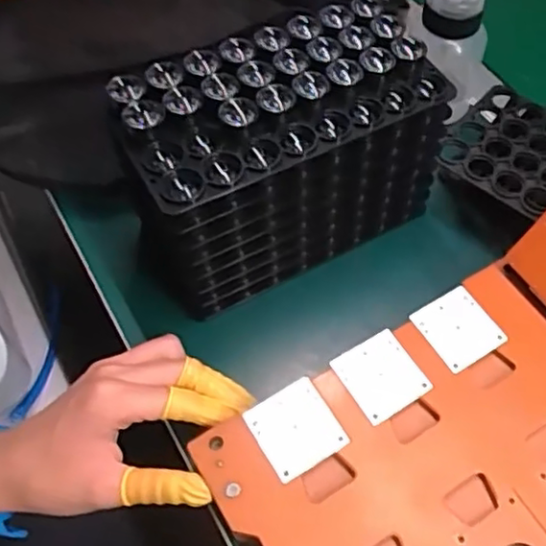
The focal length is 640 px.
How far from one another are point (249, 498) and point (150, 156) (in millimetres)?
194

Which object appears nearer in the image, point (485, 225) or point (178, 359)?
point (178, 359)

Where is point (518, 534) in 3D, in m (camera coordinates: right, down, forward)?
(0.131, 0.140, 0.329)

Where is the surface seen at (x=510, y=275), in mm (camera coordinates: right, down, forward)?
(157, 2, 407)

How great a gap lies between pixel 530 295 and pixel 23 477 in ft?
1.05

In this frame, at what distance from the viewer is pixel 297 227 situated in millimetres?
421

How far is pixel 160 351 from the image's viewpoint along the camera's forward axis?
401mm

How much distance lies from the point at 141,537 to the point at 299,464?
0.29 meters

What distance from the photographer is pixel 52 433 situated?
37.4cm

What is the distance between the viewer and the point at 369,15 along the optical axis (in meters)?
0.41

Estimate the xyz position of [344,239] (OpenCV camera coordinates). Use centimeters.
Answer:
(5.2, -2.4, 46.4)

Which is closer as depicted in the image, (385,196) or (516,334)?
(516,334)

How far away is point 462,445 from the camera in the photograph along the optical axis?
356 millimetres

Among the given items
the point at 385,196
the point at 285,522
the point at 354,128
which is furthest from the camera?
the point at 385,196

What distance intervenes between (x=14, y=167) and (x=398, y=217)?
0.29 metres

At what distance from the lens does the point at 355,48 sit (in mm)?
391

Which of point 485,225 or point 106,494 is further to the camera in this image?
point 485,225

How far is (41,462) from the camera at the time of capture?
1.220 ft

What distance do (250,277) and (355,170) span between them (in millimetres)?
103

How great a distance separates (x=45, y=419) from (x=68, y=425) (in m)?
0.02

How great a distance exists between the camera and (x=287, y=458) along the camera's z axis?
359mm

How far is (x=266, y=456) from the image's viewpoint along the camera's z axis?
361 mm

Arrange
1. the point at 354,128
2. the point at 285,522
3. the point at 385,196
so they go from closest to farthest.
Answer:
the point at 285,522 < the point at 354,128 < the point at 385,196
